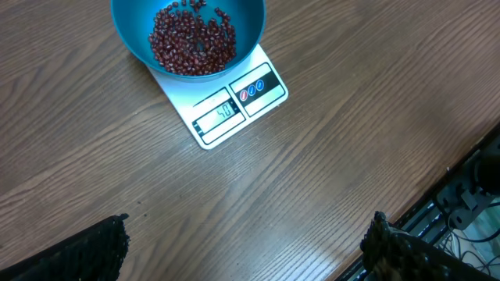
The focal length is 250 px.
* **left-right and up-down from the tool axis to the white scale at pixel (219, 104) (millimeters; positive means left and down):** 43, 39
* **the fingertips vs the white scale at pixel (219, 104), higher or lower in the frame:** lower
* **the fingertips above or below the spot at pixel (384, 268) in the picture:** above
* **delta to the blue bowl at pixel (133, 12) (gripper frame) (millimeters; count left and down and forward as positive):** 140, -78, 265
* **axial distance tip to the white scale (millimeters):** 271
